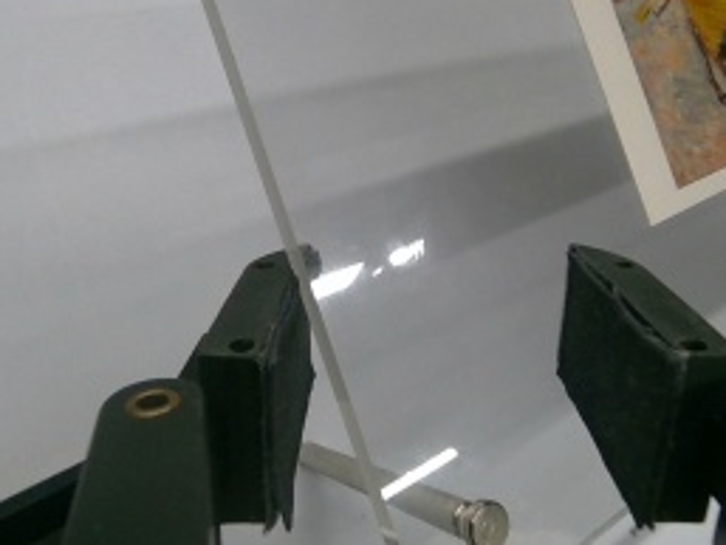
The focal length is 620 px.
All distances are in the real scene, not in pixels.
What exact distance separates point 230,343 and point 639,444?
5.4 cm

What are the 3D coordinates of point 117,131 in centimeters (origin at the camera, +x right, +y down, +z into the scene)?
(-8.5, -4.9, 21.3)

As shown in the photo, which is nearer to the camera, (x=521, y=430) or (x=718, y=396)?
(x=718, y=396)

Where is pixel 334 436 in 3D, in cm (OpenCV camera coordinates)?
(-0.7, 4.3, 16.2)

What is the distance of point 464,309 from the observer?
19.5 centimetres

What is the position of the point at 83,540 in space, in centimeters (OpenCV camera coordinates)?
(-2.3, 2.2, 5.1)

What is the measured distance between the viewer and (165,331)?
6.61 inches

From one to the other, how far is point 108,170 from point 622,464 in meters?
0.177

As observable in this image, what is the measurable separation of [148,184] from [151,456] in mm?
155

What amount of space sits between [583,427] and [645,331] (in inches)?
4.29

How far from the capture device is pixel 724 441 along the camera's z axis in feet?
0.238

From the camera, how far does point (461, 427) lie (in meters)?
0.169

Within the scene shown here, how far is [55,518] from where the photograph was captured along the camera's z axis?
0.221 ft

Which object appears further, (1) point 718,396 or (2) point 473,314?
(2) point 473,314

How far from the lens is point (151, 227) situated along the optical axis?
0.621ft

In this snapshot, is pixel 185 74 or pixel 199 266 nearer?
pixel 199 266

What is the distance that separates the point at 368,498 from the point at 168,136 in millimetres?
141

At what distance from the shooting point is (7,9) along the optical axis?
24.2 centimetres

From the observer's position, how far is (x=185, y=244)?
18.8 cm

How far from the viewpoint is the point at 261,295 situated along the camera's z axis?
0.091 m

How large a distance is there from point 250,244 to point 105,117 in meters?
0.075

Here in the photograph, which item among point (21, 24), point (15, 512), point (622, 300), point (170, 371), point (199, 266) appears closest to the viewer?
point (15, 512)

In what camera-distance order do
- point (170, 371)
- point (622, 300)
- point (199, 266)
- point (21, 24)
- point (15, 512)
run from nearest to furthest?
1. point (15, 512)
2. point (622, 300)
3. point (170, 371)
4. point (199, 266)
5. point (21, 24)
